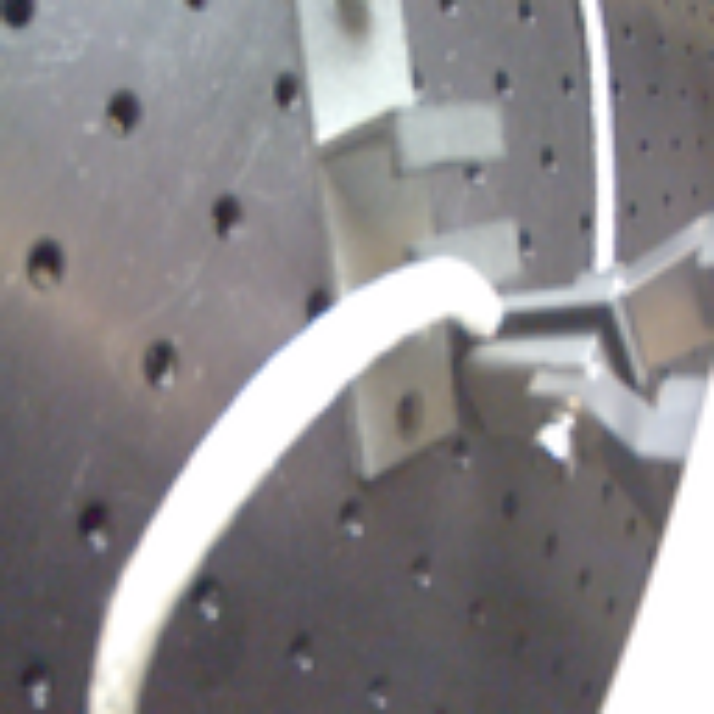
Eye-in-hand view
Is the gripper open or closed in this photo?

It cannot be determined from this photo, as no gripper fingers are clearly identifiable.

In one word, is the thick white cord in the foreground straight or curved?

Curved

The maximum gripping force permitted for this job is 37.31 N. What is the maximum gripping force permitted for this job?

37.31 N

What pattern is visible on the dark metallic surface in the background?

The surface has a regular grid of small round holes.

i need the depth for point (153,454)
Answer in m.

0.096 m.

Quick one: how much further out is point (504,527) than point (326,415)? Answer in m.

0.034 m.

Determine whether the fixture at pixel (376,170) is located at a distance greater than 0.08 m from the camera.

Yes.

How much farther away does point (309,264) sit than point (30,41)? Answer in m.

0.033 m.

